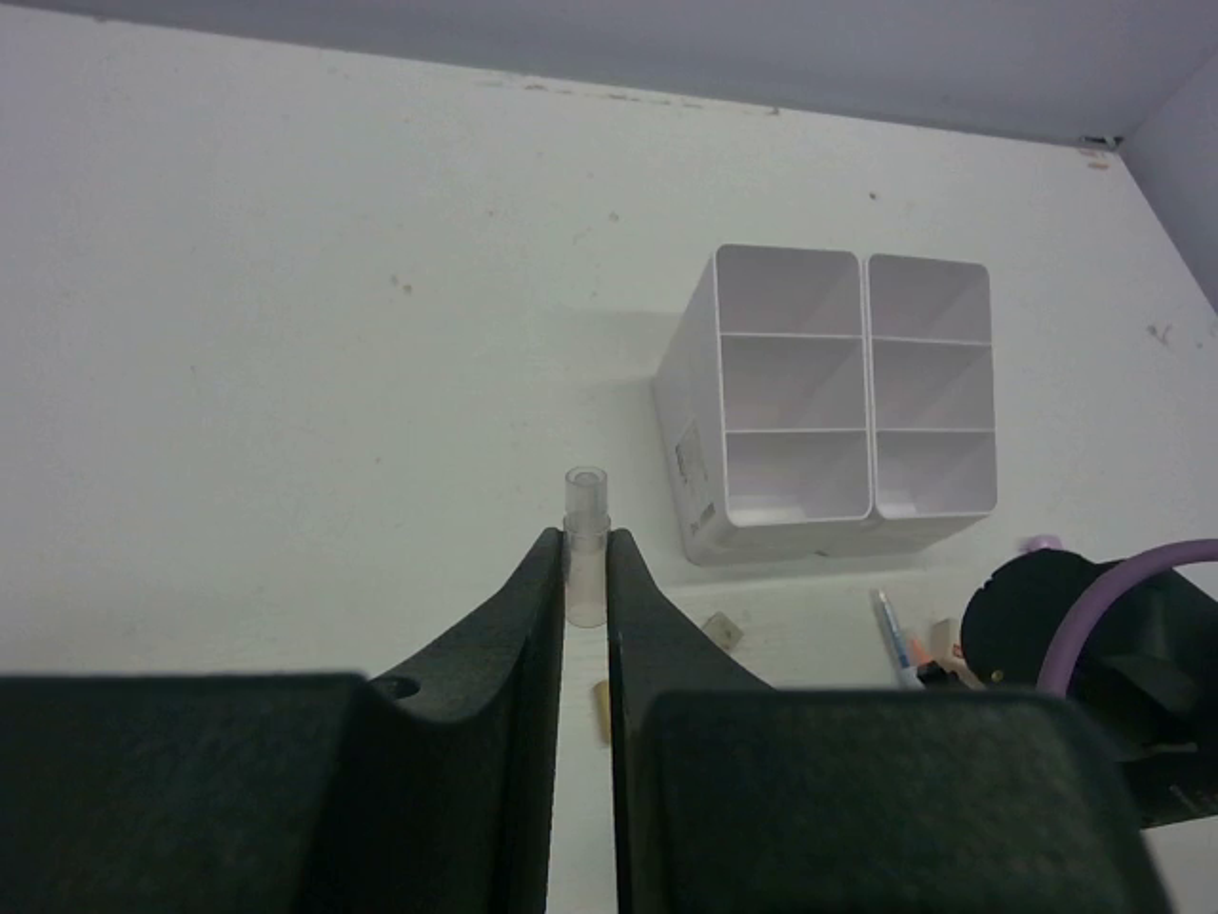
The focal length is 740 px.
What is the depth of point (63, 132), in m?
0.495
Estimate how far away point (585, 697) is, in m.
0.413
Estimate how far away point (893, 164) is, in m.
0.715
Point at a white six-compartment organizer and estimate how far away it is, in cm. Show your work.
Location: (826, 379)
Opposite edges: (657, 407), (992, 395)
Size in the image = √((992 − 657)² + (407 − 395)²) = 335 px
Actual size ≈ 21.3 cm
Distance from the camera = focal length × actual size / size in the image = 740 × 21.3 / 335 = 47.1 cm
